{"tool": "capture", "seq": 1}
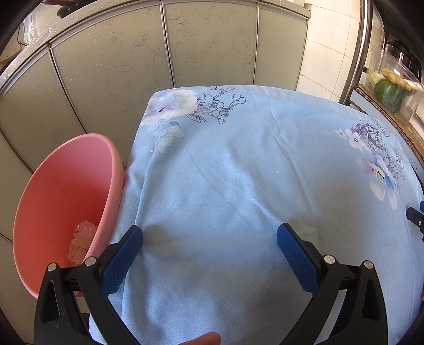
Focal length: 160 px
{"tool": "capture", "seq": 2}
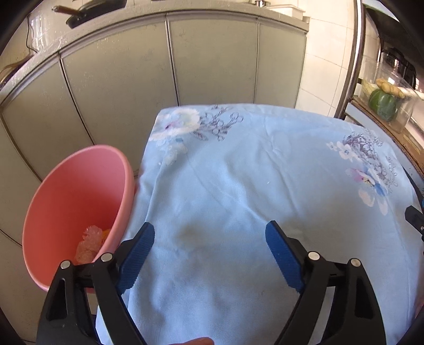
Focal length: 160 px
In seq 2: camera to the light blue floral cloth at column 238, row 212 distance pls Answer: The light blue floral cloth at column 238, row 212 is at a depth of 148mm.
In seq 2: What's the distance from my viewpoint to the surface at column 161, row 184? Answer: The picture puts the surface at column 161, row 184 at a depth of 164mm.
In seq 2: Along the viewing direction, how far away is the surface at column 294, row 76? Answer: The range from the camera to the surface at column 294, row 76 is 729mm.
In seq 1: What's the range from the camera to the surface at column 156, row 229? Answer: The range from the camera to the surface at column 156, row 229 is 114mm.
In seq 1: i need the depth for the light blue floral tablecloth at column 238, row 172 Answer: In camera coordinates, the light blue floral tablecloth at column 238, row 172 has a depth of 143mm.
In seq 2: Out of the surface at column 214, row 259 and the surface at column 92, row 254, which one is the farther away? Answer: Given the surface at column 214, row 259 and the surface at column 92, row 254, the farther one from the lens is the surface at column 92, row 254.
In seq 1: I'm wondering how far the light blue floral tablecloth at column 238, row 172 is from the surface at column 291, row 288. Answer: The Euclidean distance from the surface at column 291, row 288 to the light blue floral tablecloth at column 238, row 172 measures 106mm.
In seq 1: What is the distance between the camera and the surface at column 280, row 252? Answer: The camera is separated from the surface at column 280, row 252 by 103mm.
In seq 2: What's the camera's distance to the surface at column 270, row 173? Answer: Relative to the camera, the surface at column 270, row 173 sits at a depth of 176mm.
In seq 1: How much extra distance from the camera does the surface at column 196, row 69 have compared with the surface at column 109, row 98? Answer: The front-to-back separation from the surface at column 109, row 98 back to the surface at column 196, row 69 is 78mm.
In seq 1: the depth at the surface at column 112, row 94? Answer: The estimated depth of the surface at column 112, row 94 from the camera is 448mm.
